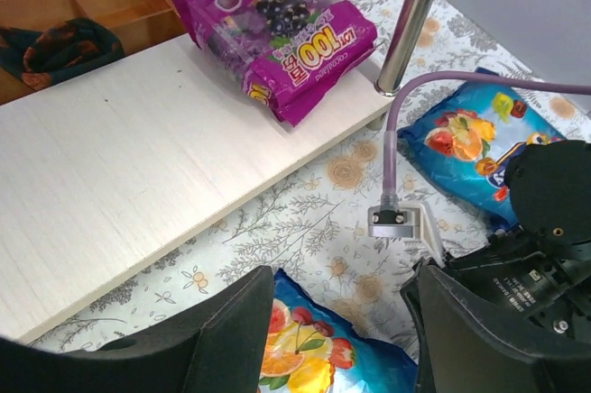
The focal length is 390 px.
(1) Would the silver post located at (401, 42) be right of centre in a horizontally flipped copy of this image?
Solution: no
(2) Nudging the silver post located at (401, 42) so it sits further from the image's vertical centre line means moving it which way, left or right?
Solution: right
